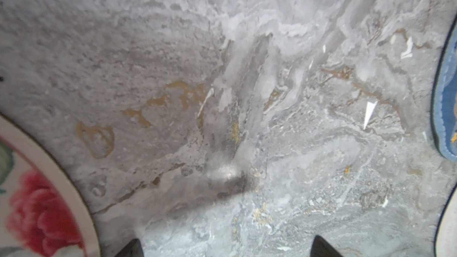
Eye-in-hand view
<question>I'm teleoperating. How do I nudge the gripper in its own frame to get to the rose coaster at (4, 213)?</question>
<answer>left: 3.5 in, up: 1.1 in, back: 0.3 in</answer>
